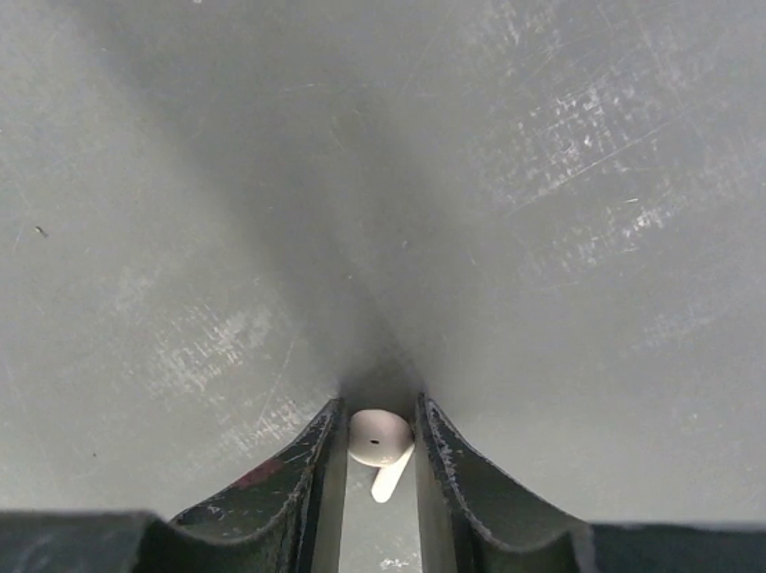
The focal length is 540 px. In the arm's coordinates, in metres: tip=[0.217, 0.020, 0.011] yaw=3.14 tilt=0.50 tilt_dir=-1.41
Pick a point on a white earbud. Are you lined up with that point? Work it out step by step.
White earbud: at (382, 441)
Spot straight below the gripper: (381, 409)
Offset right in the image ≈ 0.001 m
Offset up in the image ≈ -0.008 m
Image right, in the arm's axes = (cos(yaw), sin(yaw)) = (cos(3.14), sin(3.14)) = (-1.000, 0.002)
Image up, in the arm's axes = (-sin(yaw), cos(yaw)) = (-0.002, -1.000)
Move = offset right × image right + offset up × image up = 0.001 × (-1.000, 0.002) + (-0.008) × (-0.002, -1.000) = (-0.001, 0.008) m
Goal = tip + move = (0.217, 0.020) + (-0.001, 0.008) = (0.216, 0.028) m
Distance to move = √((-0.001)² + 0.008²) = 0.008 m
Lined up (within 0.02 m)? 0.008 < 0.02, so yes
